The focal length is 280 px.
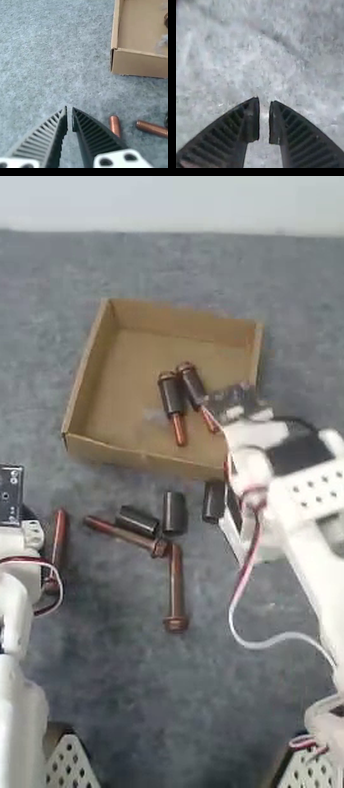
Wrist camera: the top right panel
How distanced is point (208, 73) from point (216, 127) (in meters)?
0.07

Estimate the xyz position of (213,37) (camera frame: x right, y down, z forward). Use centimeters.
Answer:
(-2.6, -2.6, 15.8)

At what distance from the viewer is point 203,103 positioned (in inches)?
7.07

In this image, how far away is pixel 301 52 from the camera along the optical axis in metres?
0.16

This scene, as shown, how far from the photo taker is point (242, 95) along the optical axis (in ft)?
0.57

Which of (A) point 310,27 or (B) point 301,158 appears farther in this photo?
(A) point 310,27

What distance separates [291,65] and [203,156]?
3.32 inches

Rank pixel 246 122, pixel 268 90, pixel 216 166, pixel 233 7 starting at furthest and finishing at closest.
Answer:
pixel 268 90 → pixel 233 7 → pixel 246 122 → pixel 216 166

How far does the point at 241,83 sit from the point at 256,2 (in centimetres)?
5.0

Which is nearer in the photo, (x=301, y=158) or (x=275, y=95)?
(x=301, y=158)

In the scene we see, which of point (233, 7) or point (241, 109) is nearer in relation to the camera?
point (241, 109)

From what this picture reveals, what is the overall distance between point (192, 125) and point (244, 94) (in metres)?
0.04

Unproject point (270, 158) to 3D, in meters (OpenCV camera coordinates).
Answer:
(0.008, 0.051, 0.195)

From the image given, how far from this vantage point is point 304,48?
0.16m

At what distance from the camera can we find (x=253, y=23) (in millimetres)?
152

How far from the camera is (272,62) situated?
0.16 m

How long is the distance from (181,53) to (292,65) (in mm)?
65

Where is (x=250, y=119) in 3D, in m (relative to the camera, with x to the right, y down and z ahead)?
(-0.004, 0.014, 0.113)

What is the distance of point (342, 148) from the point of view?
186mm

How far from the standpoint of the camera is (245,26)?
15.3cm

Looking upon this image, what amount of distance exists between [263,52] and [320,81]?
39 mm

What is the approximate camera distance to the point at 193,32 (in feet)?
0.52

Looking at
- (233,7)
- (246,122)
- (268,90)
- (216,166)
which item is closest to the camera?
(216,166)
